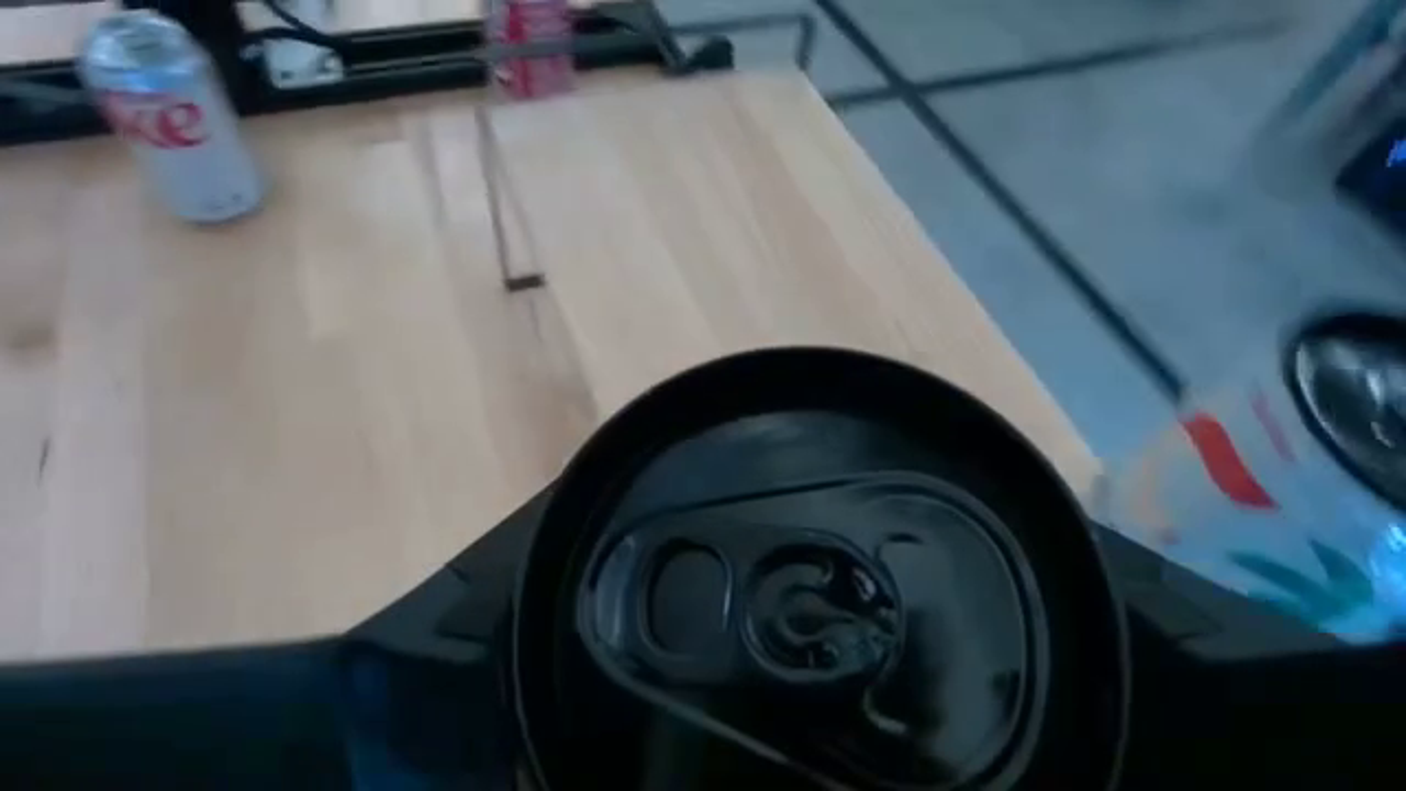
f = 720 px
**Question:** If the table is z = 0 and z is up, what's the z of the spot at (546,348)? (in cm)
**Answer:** approximately 0.0 cm

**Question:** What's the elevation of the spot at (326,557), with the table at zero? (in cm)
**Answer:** approximately 0.0 cm

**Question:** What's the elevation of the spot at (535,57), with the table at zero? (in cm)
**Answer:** approximately 8.0 cm

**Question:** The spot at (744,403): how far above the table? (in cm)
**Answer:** approximately 31.0 cm

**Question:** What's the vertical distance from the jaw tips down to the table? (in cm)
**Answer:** approximately 29.5 cm

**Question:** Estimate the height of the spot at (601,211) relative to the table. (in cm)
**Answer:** approximately 14.6 cm

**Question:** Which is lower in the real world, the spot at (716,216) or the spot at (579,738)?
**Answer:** the spot at (716,216)

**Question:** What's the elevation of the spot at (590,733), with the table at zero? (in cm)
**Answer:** approximately 30.5 cm

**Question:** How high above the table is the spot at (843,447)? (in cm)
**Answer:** approximately 31.0 cm

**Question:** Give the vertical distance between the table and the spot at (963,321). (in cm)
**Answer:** approximately 14.7 cm

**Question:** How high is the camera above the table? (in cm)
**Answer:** approximately 39.5 cm

